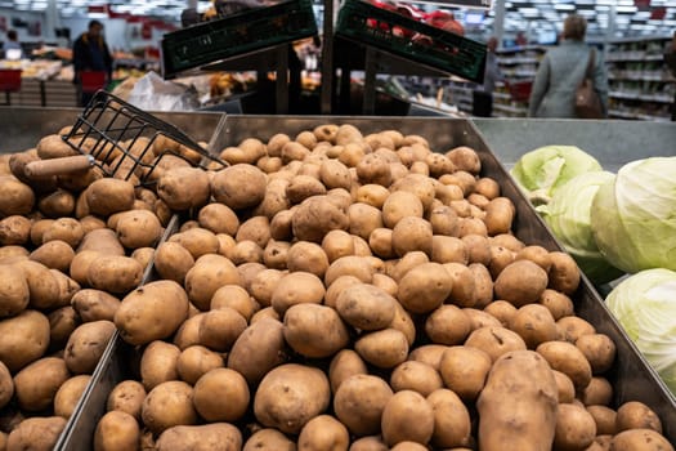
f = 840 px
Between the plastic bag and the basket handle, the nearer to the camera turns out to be the basket handle.
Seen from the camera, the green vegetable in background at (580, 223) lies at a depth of 1.39 meters.
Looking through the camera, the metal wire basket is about 1.46 meters away.
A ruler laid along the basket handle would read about 0.10 meters.
